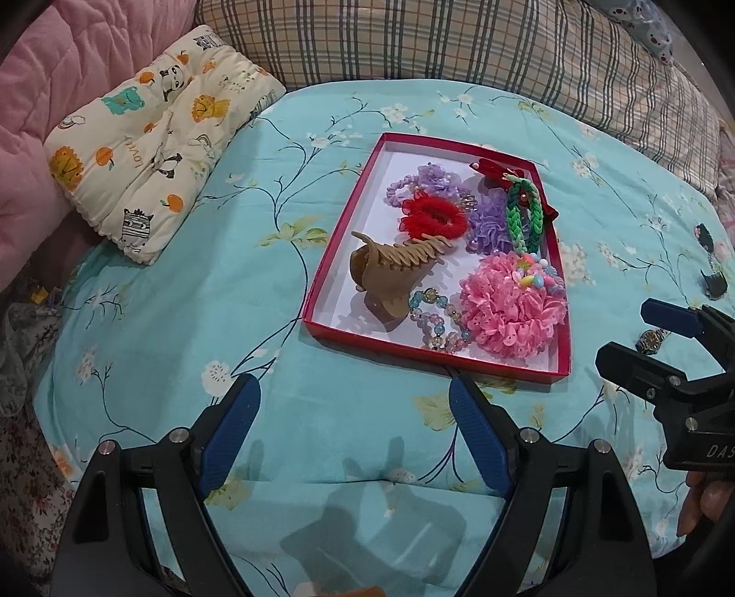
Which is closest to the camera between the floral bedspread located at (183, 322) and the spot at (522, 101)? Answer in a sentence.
Between the floral bedspread located at (183, 322) and the spot at (522, 101), the one closer to the camera is the floral bedspread located at (183, 322).
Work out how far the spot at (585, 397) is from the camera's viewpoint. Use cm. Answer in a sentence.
The distance between the camera and the spot at (585, 397) comes out to 16.7 centimetres.
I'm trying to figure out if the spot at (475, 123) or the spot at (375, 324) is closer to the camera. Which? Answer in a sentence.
Between the spot at (475, 123) and the spot at (375, 324), the one more in the foreground is the spot at (375, 324).
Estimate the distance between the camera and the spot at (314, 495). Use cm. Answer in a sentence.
Seen from the camera, the spot at (314, 495) lies at a depth of 15.8 centimetres.
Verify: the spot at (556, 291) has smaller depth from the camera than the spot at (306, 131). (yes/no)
Yes
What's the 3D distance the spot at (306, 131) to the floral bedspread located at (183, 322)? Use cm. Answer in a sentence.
A string stretched from the spot at (306, 131) to the floral bedspread located at (183, 322) would measure 31.1 centimetres.
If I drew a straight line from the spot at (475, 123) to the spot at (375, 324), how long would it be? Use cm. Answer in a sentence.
Between the spot at (475, 123) and the spot at (375, 324), the distance is 35.7 centimetres.
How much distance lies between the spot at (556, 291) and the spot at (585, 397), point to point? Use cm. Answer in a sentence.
The distance from the spot at (556, 291) to the spot at (585, 397) is 9.5 centimetres.
